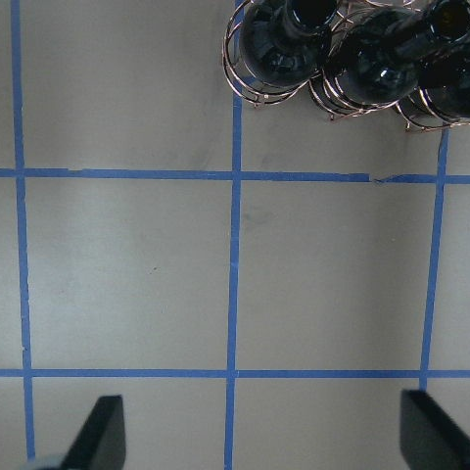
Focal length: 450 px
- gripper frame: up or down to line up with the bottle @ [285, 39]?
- up
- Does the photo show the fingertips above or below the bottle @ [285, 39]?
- below
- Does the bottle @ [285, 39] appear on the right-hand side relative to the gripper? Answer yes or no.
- yes
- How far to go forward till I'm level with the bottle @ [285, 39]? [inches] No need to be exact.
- about 7 in
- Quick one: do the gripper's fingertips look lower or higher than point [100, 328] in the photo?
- lower
